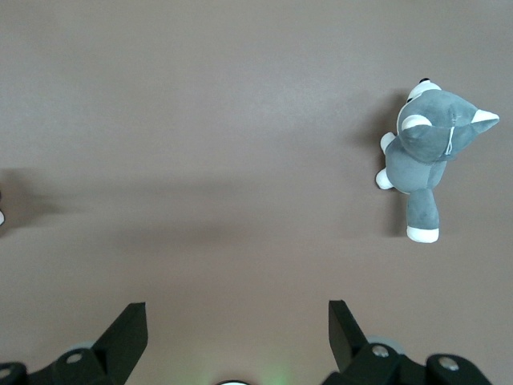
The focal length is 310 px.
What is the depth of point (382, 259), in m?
0.660
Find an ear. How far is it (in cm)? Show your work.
Position in the image: (483, 120)
Edge pixels: (474, 129), (491, 112)
Apparent size = √((491 − 474)² + (129 − 112)²) = 24 px
Real size ≈ 3.5 cm
Depth = focal length × real size ÷ apparent size = 310 × 3.5 ÷ 24 = 45.2 cm
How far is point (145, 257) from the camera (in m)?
0.650
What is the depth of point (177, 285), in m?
0.663
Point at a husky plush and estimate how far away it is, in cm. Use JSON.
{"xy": [438, 123], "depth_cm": 45.7}
